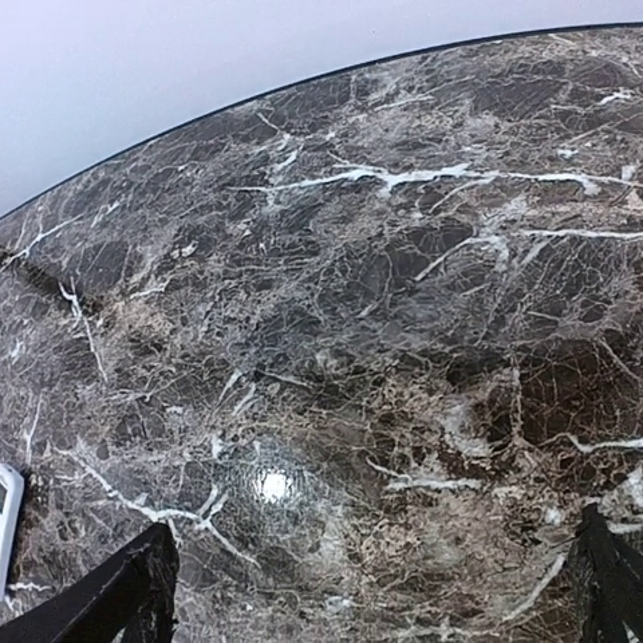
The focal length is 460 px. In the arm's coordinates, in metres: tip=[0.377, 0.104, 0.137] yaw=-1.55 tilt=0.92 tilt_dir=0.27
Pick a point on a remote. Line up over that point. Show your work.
Remote: at (7, 482)
Going straight down, the gripper lands at: (456, 535)
Offset right in the image ≈ -0.382 m
Offset up in the image ≈ 0.006 m
Image right, in the arm's axes = (cos(yaw), sin(yaw)) = (cos(-1.55), sin(-1.55)) = (0.021, -1.000)
Image up, in the arm's axes = (-sin(yaw), cos(yaw)) = (1.000, 0.021)
Move = offset right × image right + offset up × image up = -0.382 × (0.021, -1.000) + 0.006 × (1.000, 0.021) = (-0.002, 0.382) m
New position = tip + move = (0.377, 0.104) + (-0.002, 0.382) = (0.375, 0.486) m
Distance to move = √((-0.002)² + 0.382²) = 0.382 m
Lined up before moving (within 0.02 m)? 0.382 ≥ 0.02, so no
